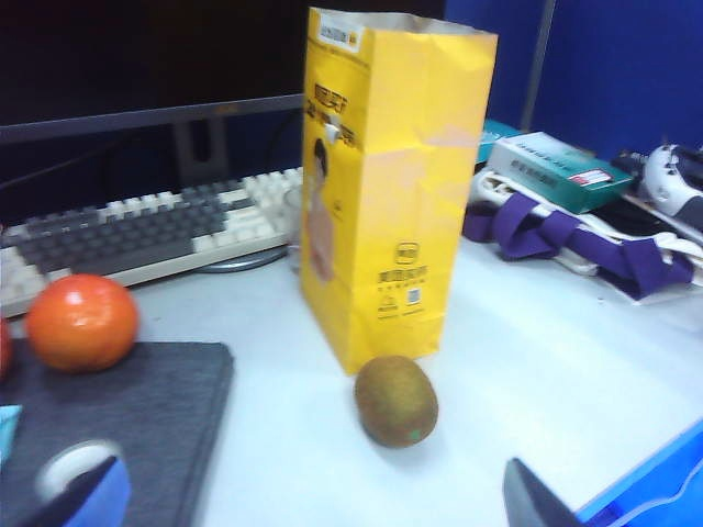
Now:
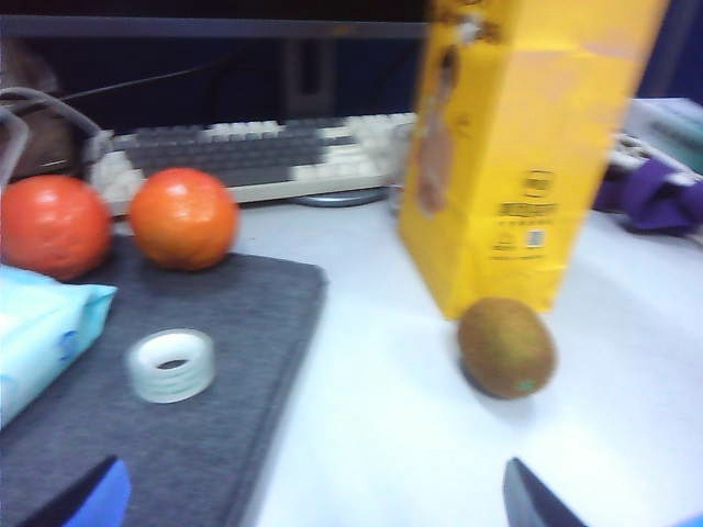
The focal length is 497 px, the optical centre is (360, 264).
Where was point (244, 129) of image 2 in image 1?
[139, 204]
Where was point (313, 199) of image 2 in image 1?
[215, 267]
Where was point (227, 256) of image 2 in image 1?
[133, 347]
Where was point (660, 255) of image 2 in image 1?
[531, 280]
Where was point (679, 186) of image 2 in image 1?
[539, 216]
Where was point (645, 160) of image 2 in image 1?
[509, 195]
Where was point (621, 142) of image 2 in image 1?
[488, 180]
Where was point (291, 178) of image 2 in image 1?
[191, 251]
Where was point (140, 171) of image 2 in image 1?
[34, 267]
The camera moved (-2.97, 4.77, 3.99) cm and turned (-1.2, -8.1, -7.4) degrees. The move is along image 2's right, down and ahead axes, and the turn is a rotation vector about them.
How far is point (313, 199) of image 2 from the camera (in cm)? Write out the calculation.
Same point in image 1: (215, 267)
Lens distortion: small
With the camera's turn undone = (215, 267) rotated by (1.2, 8.1, 7.4) degrees = (290, 243)
Parallax in y = 243 - 199 = 44 px
Pixels from centre = 243 - 264 = -21 px
Depth = (focal length · move down - pixels from centre · move ahead) / parallax = (497 · 4.77 - (-21) · 3.99) / 44 = (2370.69 - (-83.79)) / 44 = 2454.48 / 44 = 55.8 cm
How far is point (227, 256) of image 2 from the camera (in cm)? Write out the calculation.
Same point in image 1: (133, 347)
Lens distortion: small
With the camera's turn undone = (133, 347) rotated by (1.2, 8.1, 7.4) degrees = (206, 308)
Parallax in y = 308 - 256 = 52 px
Pixels from centre = 308 - 264 = 44 px
Depth = (focal length · move down - pixels from centre · move ahead) / parallax = (497 · 4.77 - 44 · 3.99) / 52 = (2370.69 - 175.56) / 52 = 2195.13 / 52 = 42.2 cm
